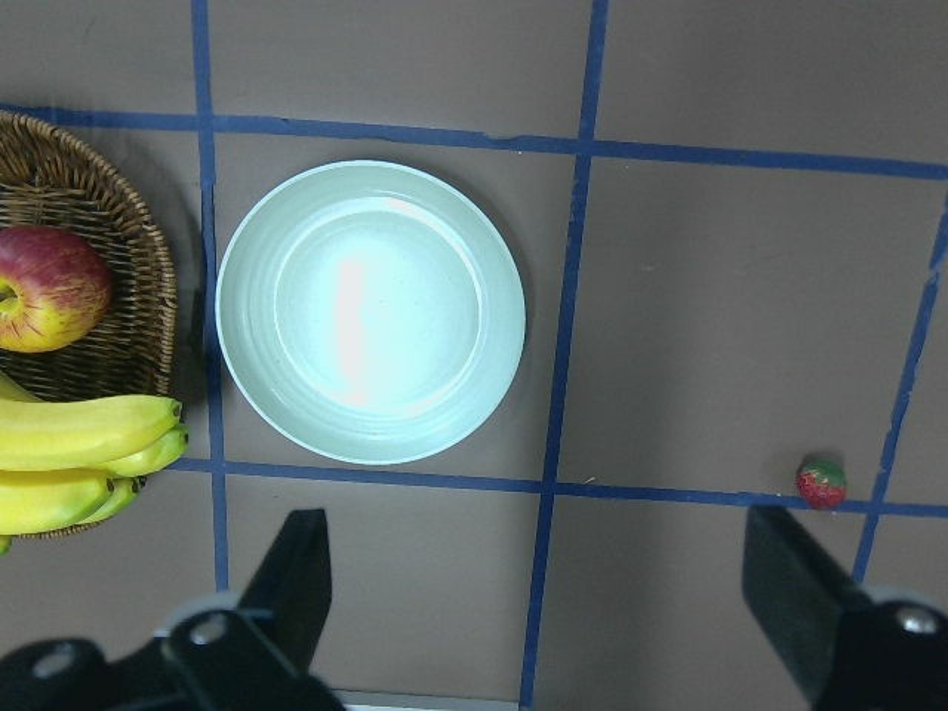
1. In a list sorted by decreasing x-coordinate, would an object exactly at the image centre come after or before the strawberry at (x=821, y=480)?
after
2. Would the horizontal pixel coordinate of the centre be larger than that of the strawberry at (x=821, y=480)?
no
